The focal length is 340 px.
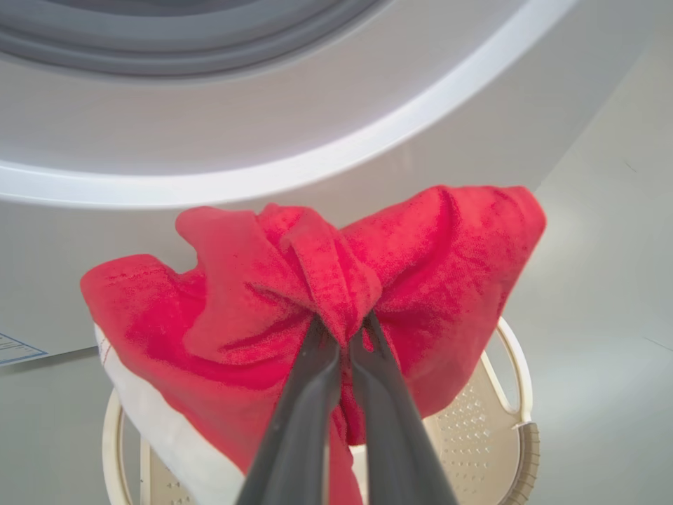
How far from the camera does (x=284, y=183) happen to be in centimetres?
21.9

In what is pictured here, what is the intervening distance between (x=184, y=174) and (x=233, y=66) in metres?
0.07

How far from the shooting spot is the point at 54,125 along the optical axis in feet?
0.57

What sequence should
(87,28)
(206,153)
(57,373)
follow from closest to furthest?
(87,28) → (206,153) → (57,373)

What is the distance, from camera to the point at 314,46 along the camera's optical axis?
0.18 metres

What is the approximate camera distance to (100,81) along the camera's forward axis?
0.548ft

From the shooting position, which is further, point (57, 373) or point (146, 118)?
point (57, 373)

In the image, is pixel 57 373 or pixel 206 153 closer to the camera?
pixel 206 153

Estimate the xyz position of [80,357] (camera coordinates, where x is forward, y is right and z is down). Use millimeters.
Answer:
(335, -256, 105)

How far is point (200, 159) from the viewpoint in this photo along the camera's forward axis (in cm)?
20.6

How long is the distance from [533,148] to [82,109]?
300mm

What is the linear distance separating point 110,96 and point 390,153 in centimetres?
15.8

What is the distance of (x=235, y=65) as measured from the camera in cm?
17.7

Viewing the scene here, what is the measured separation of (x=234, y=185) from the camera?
21.6cm

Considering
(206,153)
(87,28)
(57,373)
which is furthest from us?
(57,373)

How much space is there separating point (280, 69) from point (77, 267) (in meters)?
0.19

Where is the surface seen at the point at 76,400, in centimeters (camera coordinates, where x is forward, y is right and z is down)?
(31.5, -24.9, 14.2)

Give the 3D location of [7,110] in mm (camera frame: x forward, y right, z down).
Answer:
(162, -160, -69)

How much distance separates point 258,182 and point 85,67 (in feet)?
0.33

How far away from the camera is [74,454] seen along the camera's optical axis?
0.960 ft

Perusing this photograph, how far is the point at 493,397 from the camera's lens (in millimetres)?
269

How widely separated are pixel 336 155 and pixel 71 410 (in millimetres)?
339

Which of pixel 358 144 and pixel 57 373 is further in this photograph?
pixel 57 373
